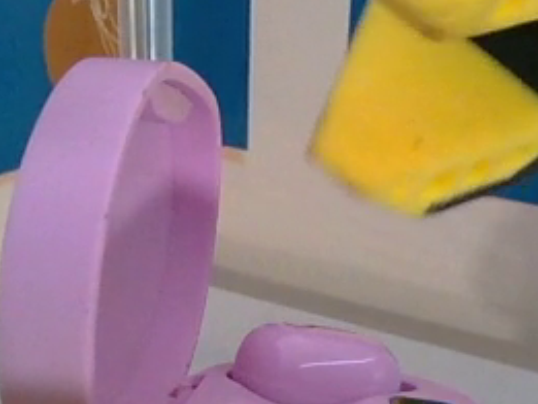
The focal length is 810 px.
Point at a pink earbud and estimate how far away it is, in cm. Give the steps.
Position in the image: (293, 363)
Edges: (235, 361), (401, 376)
Size in the image = sqrt((401 - 235)^2 + (376 - 361)^2) = 167 px
Real size ≈ 2.0 cm
Distance from the camera = focal length * real size / size in the image = 810 * 2.0 / 167 = 9.7 cm
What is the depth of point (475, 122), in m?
0.18
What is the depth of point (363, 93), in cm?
17.4
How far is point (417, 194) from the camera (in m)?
0.17
